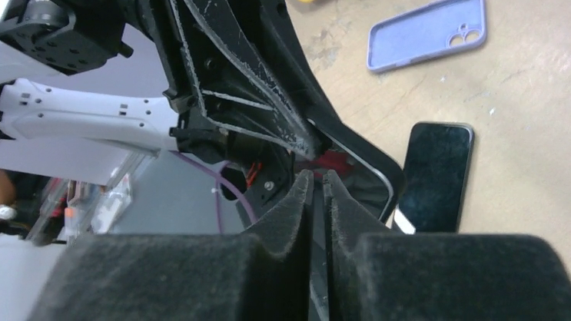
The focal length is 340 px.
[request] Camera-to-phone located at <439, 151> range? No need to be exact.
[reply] Its depth is about 362 millimeters.
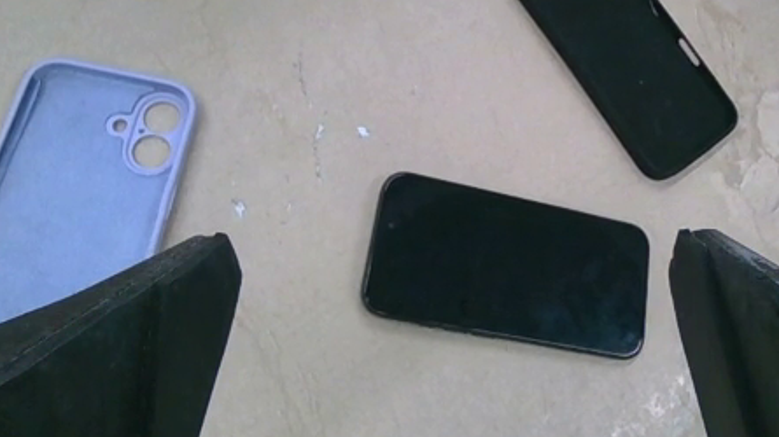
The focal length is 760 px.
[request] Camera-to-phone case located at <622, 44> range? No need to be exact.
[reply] Its depth is about 444 millimeters.
